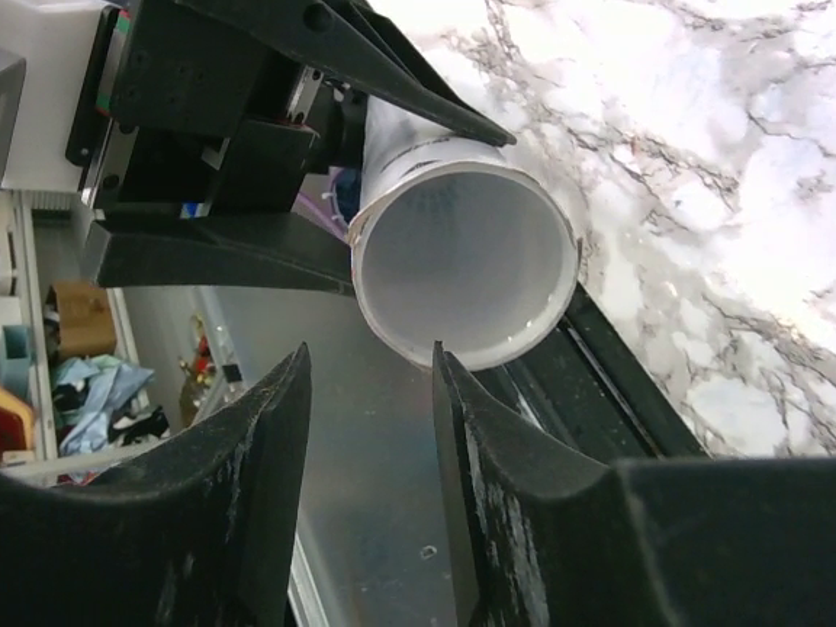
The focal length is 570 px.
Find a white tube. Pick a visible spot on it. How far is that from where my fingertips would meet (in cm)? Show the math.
Where the fingertips would meet: pixel (370, 357), depth ≈ 14.9 cm
White tube: pixel (466, 250), depth ≈ 21.0 cm
Ahead = object depth - fingertip depth = 21.0 - 14.9 = 6.1 cm
Right of the fingertips ≈ 3.3 cm
Down from the fingertips ≈ -3.1 cm
Straight-line distance = √(ahead² + right² + down²) = √(6.1² + 3.3² + (-3.1)²) = 7.6 cm
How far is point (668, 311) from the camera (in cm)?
36.2
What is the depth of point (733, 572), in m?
0.030
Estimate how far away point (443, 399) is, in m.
0.113
